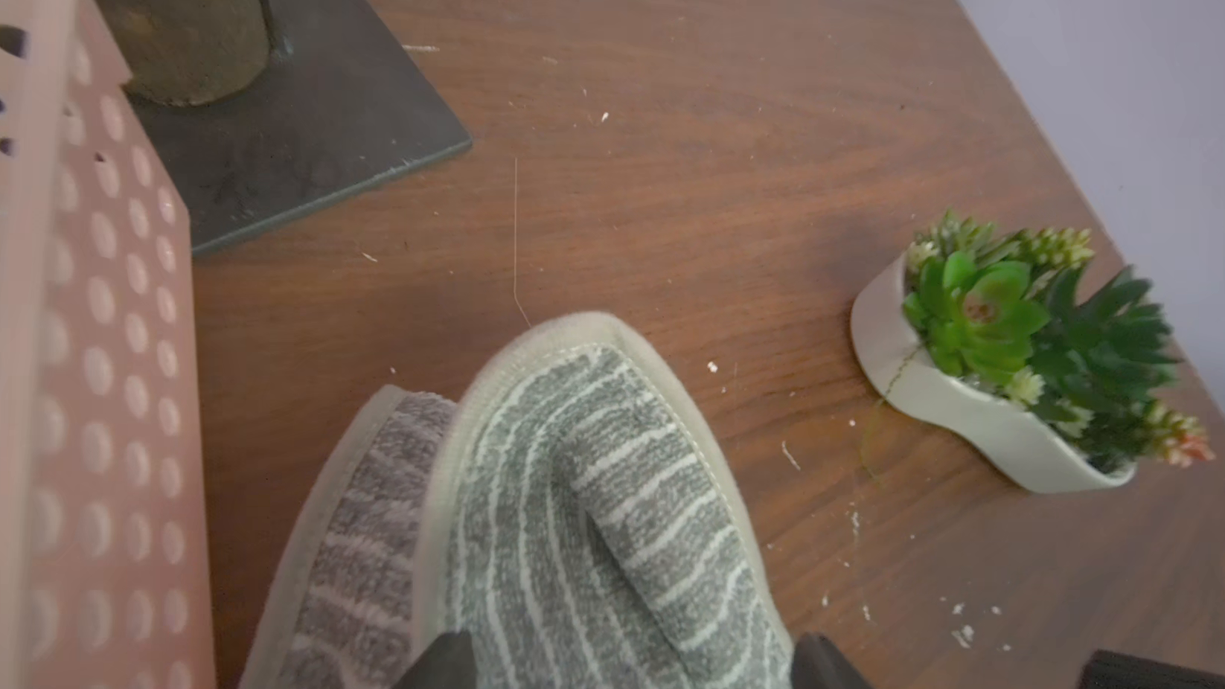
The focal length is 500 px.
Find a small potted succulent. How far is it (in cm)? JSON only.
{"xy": [1086, 351], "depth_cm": 24.3}
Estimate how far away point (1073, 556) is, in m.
0.301
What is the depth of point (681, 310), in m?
0.258
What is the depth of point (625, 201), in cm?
27.4
